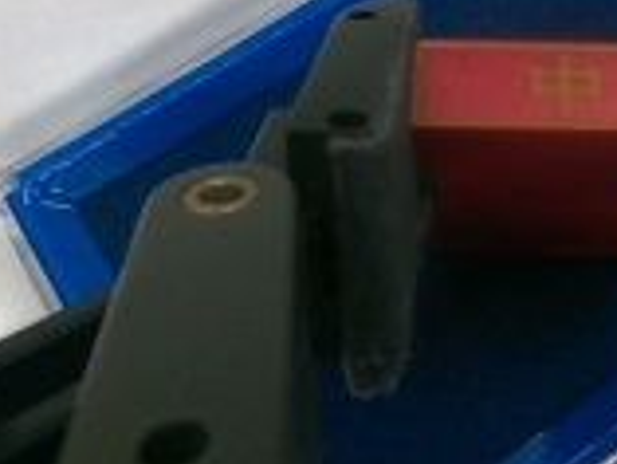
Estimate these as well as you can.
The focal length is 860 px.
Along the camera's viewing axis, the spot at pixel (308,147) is 3.2 in out.
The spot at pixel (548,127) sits 3.4 in from the camera.
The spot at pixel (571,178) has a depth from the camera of 3.7 in.
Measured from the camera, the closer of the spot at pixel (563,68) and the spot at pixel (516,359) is the spot at pixel (563,68).
